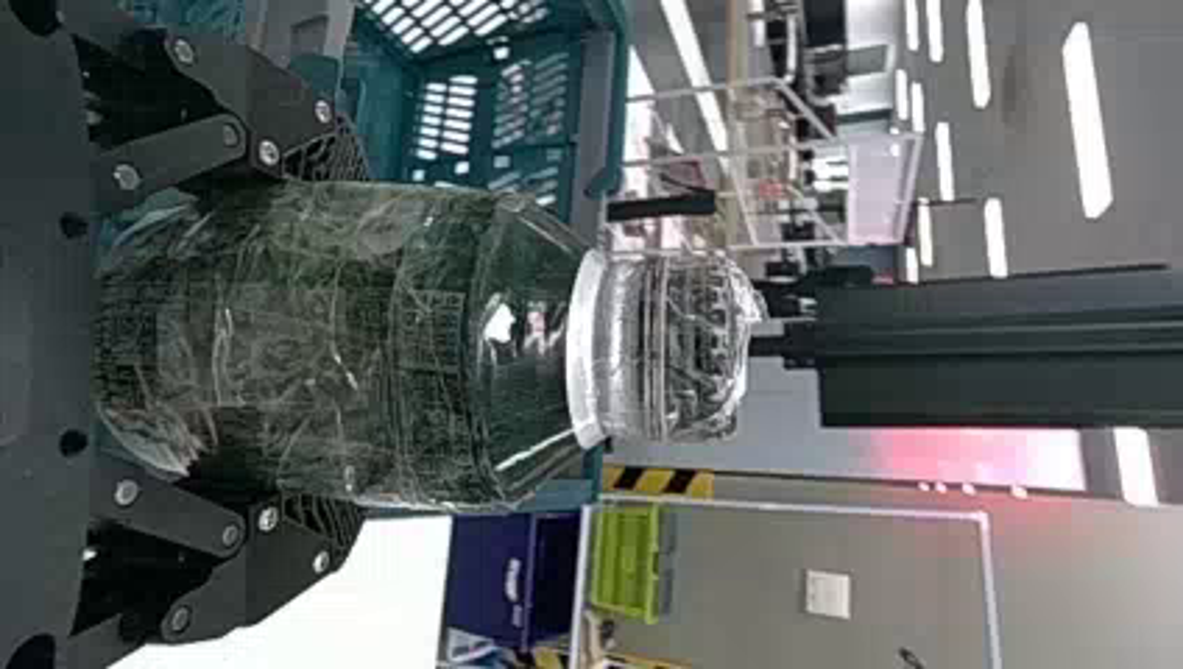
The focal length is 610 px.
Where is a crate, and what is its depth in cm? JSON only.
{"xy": [634, 528], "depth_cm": 187.5}
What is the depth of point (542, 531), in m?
1.88
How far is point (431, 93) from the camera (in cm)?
62.9
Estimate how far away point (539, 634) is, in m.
1.79
